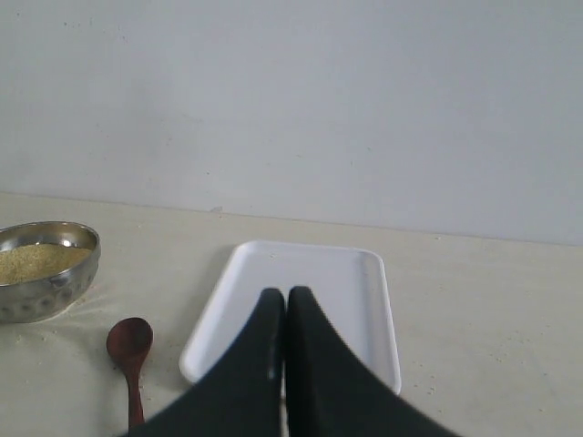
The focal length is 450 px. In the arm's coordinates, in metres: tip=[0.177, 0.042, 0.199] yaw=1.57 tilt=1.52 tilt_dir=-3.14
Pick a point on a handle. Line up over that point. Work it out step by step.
Handle: pixel (134, 413)
Going straight down, the gripper lands: below the picture
Offset right in the picture ≈ -0.118 m
Offset up in the picture ≈ 0.163 m
Picture right, in the arm's axes = (cos(yaw), sin(yaw)) = (cos(1.57), sin(1.57)) = (0.001, 1.000)
Picture up, in the arm's axes = (-sin(yaw), cos(yaw)) = (-1.000, 0.001)
Move = offset right × picture right + offset up × picture up = -0.118 × (0.001, 1.000) + 0.163 × (-1.000, 0.001) = (-0.163, -0.118) m
Target = tip + move = (0.177, 0.042) + (-0.163, -0.118) = (0.014, -0.076) m
Length of the move = √((-0.163)² + (-0.118)²) = 0.201 m
Lined up already (within 0.02 m)? 0.201 ≥ 0.02, so no
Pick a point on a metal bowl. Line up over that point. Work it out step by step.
Metal bowl: pixel (31, 300)
Going straight down, the gripper lands: below the picture
Offset right in the picture ≈ -0.241 m
Offset up in the picture ≈ 0.261 m
Picture right, in the arm's axes = (cos(yaw), sin(yaw)) = (cos(1.57), sin(1.57)) = (0.001, 1.000)
Picture up, in the arm's axes = (-sin(yaw), cos(yaw)) = (-1.000, 0.001)
Move = offset right × picture right + offset up × picture up = -0.241 × (0.001, 1.000) + 0.261 × (-1.000, 0.001) = (-0.261, -0.241) m
Target = tip + move = (0.177, 0.042) + (-0.261, -0.241) = (-0.084, -0.199) m
Length of the move = √((-0.261)² + (-0.241)²) = 0.355 m
Lined up already (within 0.02 m)? 0.355 ≥ 0.02, so no
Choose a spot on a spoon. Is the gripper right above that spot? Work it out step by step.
Spoon: pixel (130, 339)
Going straight down, the gripper lands: below the picture
Offset right in the picture ≈ -0.146 m
Offset up in the picture ≈ 0.243 m
Picture right, in the arm's axes = (cos(yaw), sin(yaw)) = (cos(1.57), sin(1.57)) = (0.001, 1.000)
Picture up, in the arm's axes = (-sin(yaw), cos(yaw)) = (-1.000, 0.001)
Move = offset right × picture right + offset up × picture up = -0.146 × (0.001, 1.000) + 0.243 × (-1.000, 0.001) = (-0.243, -0.146) m
Target = tip + move = (0.177, 0.042) + (-0.243, -0.146) = (-0.066, -0.104) m
Length of the move = √((-0.243)² + (-0.146)²) = 0.283 m
Lined up (within 0.02 m)? 0.283 ≥ 0.02, so no
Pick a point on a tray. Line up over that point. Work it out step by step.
Tray: pixel (344, 277)
Going straight down, the gripper lands: below the picture
Offset right in the picture ≈ 0.074 m
Offset up in the picture ≈ 0.375 m
Picture right, in the arm's axes = (cos(yaw), sin(yaw)) = (cos(1.57), sin(1.57)) = (0.001, 1.000)
Picture up, in the arm's axes = (-sin(yaw), cos(yaw)) = (-1.000, 0.001)
Move = offset right × picture right + offset up × picture up = 0.074 × (0.001, 1.000) + 0.375 × (-1.000, 0.001) = (-0.375, 0.074) m
Target = tip + move = (0.177, 0.042) + (-0.375, 0.074) = (-0.198, 0.116) m
Length of the move = √((-0.375)² + 0.074²) = 0.382 m
Lined up already (within 0.02 m)? 0.382 ≥ 0.02, so no
